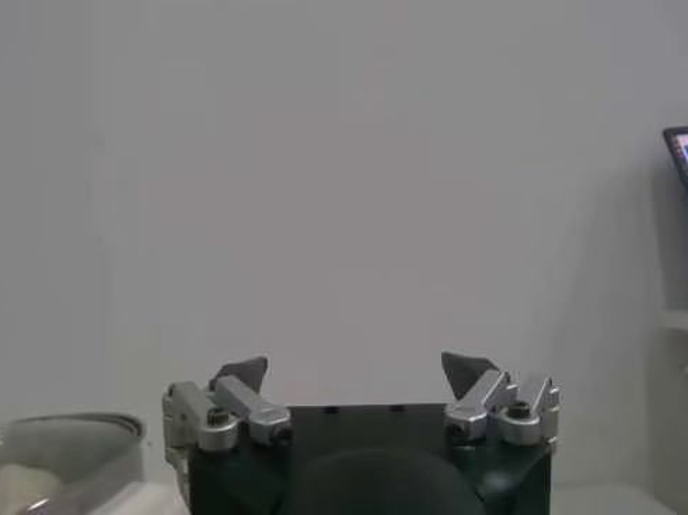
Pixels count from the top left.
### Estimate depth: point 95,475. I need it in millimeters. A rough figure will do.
273mm

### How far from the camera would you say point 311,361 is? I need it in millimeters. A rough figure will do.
611mm

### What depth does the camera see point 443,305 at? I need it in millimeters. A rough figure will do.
609mm

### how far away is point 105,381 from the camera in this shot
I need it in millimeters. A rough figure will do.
621mm

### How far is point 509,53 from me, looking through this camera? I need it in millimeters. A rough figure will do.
619mm

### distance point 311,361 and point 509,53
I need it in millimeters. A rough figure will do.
487mm

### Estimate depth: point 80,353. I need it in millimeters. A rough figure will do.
621mm

